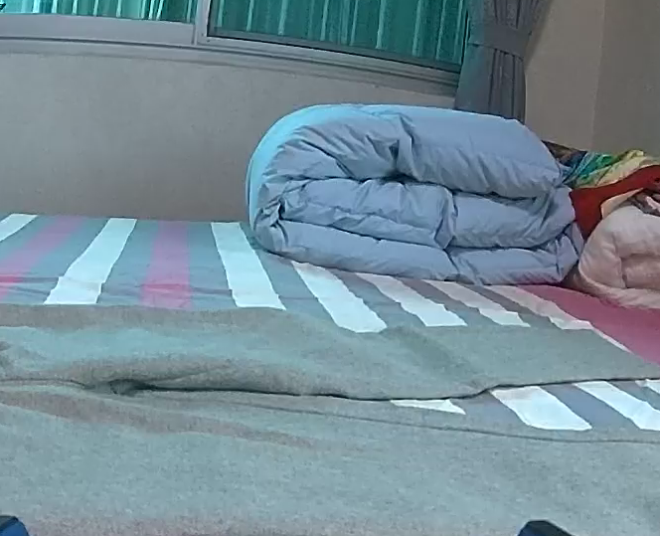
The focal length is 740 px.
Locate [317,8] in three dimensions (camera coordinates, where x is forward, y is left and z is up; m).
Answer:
(2.021, 0.027, 0.742)

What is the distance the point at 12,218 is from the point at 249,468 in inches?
41.29

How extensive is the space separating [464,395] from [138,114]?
4.858 feet

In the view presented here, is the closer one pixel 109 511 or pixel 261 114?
pixel 109 511

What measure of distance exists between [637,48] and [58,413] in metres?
2.02

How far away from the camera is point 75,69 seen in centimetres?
179.7

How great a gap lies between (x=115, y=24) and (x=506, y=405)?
63.57 inches

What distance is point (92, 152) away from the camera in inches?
72.17

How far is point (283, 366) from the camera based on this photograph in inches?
21.80

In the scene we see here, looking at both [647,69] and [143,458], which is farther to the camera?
[647,69]

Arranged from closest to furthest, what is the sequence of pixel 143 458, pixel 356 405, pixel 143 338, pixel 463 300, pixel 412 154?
pixel 143 458
pixel 356 405
pixel 143 338
pixel 463 300
pixel 412 154

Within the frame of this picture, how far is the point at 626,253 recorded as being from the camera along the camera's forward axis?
3.796ft

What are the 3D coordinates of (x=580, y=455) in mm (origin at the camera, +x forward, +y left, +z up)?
(481, -176, -126)

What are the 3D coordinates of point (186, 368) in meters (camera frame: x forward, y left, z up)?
(0.522, 0.103, -0.072)

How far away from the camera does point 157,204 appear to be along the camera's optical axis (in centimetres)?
189.7

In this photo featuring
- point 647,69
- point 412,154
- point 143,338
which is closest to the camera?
point 143,338

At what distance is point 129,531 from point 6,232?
0.96m

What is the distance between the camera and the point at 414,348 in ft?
2.35

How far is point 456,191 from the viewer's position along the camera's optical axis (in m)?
1.17

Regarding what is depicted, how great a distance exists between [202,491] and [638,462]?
310 mm

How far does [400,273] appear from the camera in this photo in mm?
1147

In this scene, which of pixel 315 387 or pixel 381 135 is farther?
pixel 381 135

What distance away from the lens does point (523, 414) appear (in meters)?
0.57
